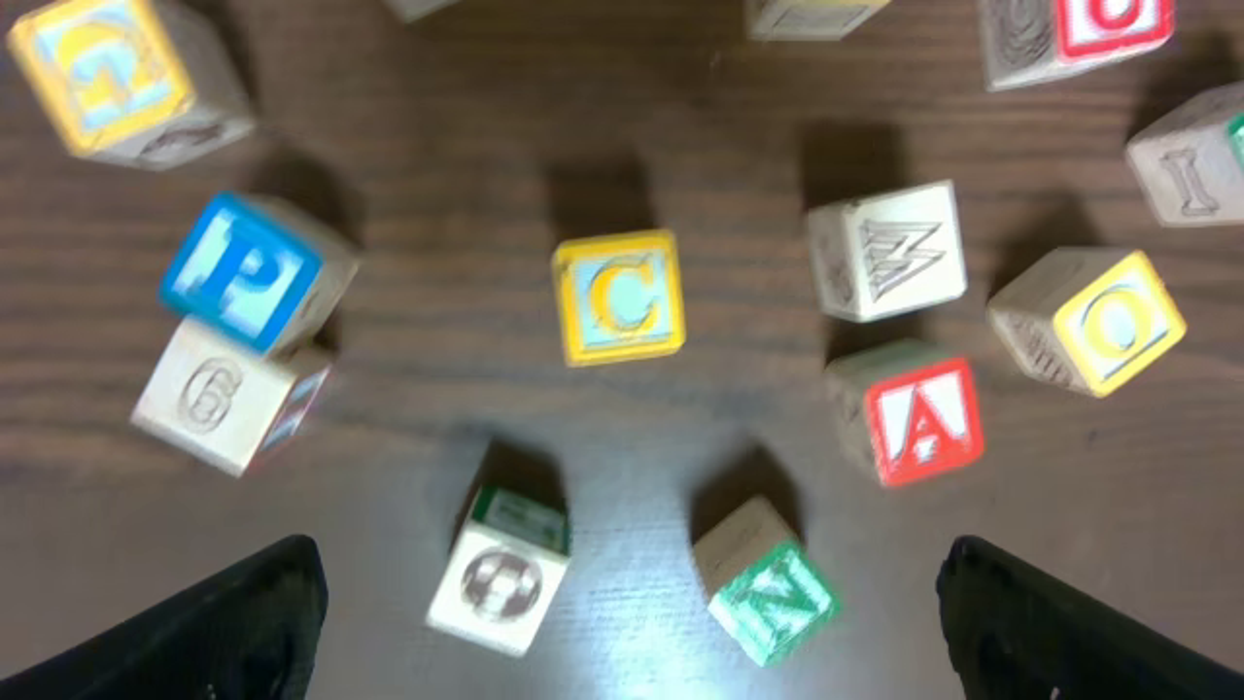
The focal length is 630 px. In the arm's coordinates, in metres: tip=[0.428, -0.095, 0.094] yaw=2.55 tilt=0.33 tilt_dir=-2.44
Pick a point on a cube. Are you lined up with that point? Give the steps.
Cube: pixel (123, 59)
Going straight down, the gripper lands at: (593, 414)
Offset right in the image ≈ -0.107 m
Offset up in the image ≈ 0.092 m
Image right, in the arm's axes = (cos(yaw), sin(yaw)) = (cos(2.55), sin(2.55)) = (-0.830, 0.558)
Image up, in the arm's axes = (-sin(yaw), cos(yaw)) = (-0.558, -0.830)
Move = offset right * image right + offset up * image up = -0.107 * (-0.830, 0.558) + 0.092 * (-0.558, -0.830) = (0.037, -0.136) m
Target = tip + move = (0.428, -0.095) + (0.037, -0.136) = (0.465, -0.231) m
Length of the move = sqrt(0.037^2 + (-0.136)^2) = 0.141 m
Lined up (within 0.02 m)? 0.141 >= 0.02, so no
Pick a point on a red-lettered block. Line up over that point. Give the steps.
Red-lettered block: pixel (900, 385)
Going straight down, the gripper lands at: (593, 414)
Offset right in the image ≈ 0.079 m
Offset up in the image ≈ 0.015 m
Image right, in the arm's axes = (cos(yaw), sin(yaw)) = (cos(2.55), sin(2.55)) = (-0.830, 0.558)
Image up, in the arm's axes = (-sin(yaw), cos(yaw)) = (-0.558, -0.830)
Move = offset right * image right + offset up * image up = 0.079 * (-0.830, 0.558) + 0.015 * (-0.558, -0.830) = (-0.074, 0.032) m
Target = tip + move = (0.428, -0.095) + (-0.074, 0.032) = (0.354, -0.063) m
Length of the move = sqrt((-0.074)^2 + 0.032^2) = 0.081 m
Lined up to begin with (within 0.02 m)? 0.081 >= 0.02, so no
